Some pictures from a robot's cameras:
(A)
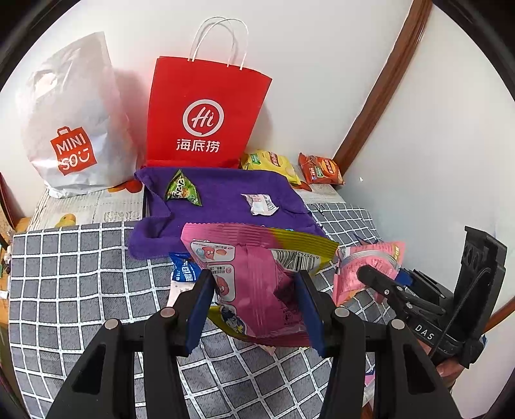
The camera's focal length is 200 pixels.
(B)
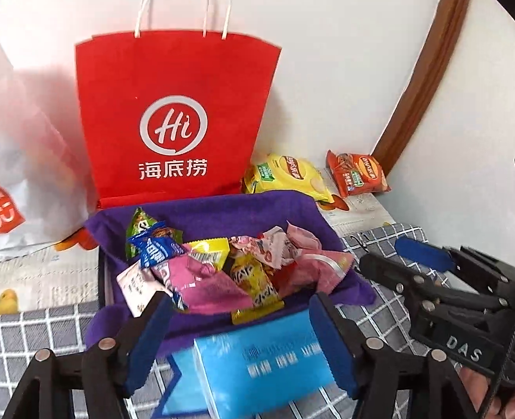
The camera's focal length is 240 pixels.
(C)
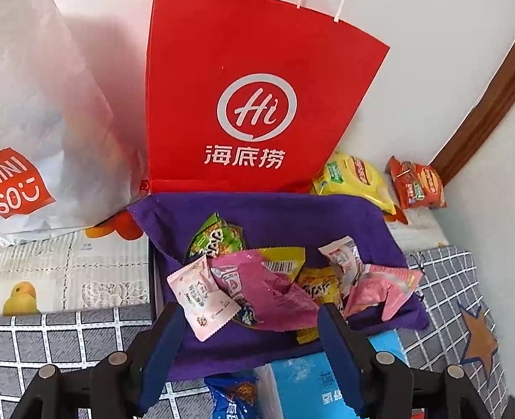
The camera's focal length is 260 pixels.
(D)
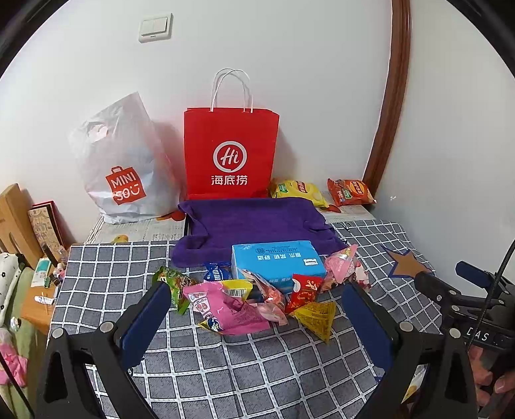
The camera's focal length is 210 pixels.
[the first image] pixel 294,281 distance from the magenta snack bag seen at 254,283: 0.9 in
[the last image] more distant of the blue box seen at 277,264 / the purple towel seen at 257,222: the purple towel
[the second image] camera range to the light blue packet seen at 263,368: 7.2 in
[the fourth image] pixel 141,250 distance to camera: 14.9 in
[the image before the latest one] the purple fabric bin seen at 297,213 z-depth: 14.5 in
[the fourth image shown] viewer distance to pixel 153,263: 14.1 in
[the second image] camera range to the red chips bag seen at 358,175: 21.5 in
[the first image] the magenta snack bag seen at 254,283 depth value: 4.1 in
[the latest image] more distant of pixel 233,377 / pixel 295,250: pixel 295,250
